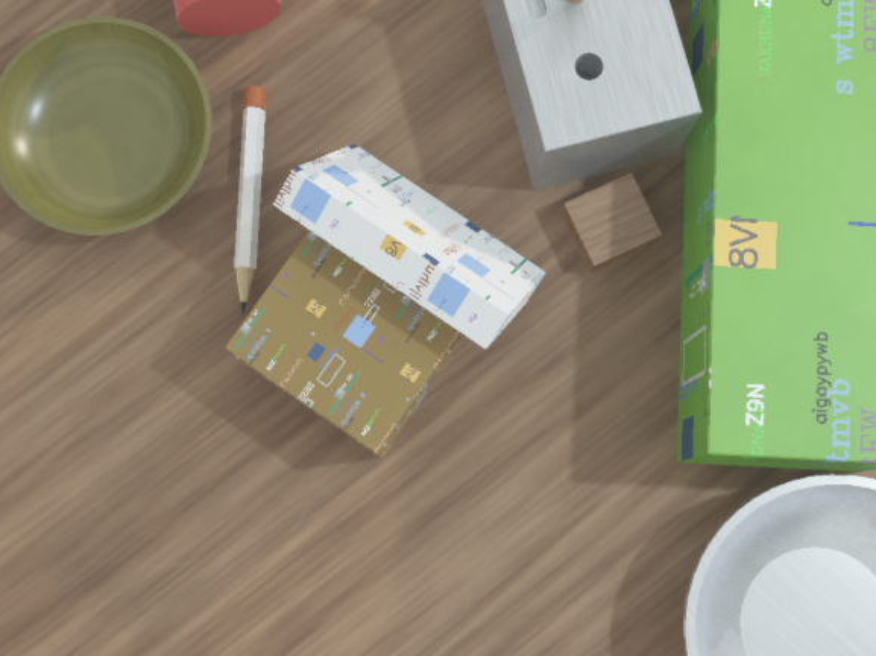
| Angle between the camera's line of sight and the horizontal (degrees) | 81 deg |
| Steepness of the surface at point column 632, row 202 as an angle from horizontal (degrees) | 0 deg |
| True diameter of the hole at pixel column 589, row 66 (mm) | 13 millimetres |
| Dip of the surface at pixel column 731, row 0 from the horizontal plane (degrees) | 0 deg |
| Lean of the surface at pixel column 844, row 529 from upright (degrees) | 57 deg |
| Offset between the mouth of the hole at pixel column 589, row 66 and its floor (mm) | 24 millimetres |
